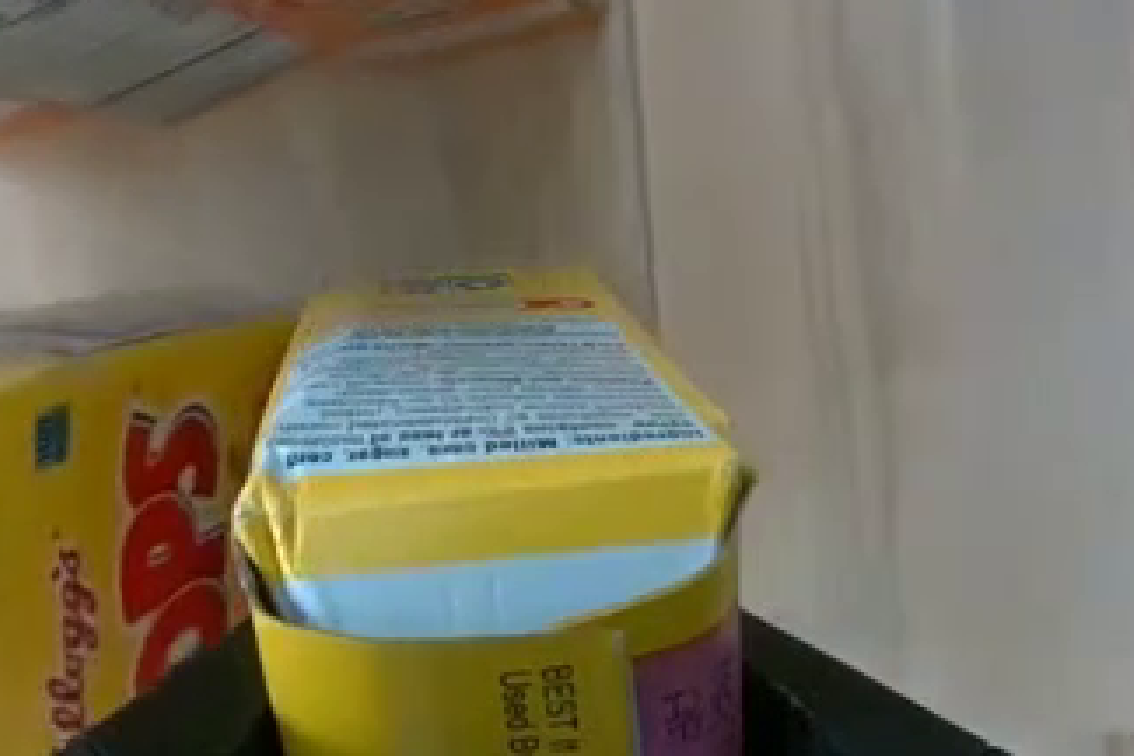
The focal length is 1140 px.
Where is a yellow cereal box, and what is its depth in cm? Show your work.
Location: (491, 495)
Edge pixels: (270, 680), (739, 671)
Span in the image = sqrt((739 - 270)^2 + (680 - 671)^2) = 469 px
Physical span: about 3.4 cm
Depth = focal length * physical span / span in the image = 1140 * 3.4 / 469 = 8.3 cm
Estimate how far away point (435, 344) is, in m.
0.117
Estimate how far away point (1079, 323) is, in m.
0.313
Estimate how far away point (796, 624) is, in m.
0.353
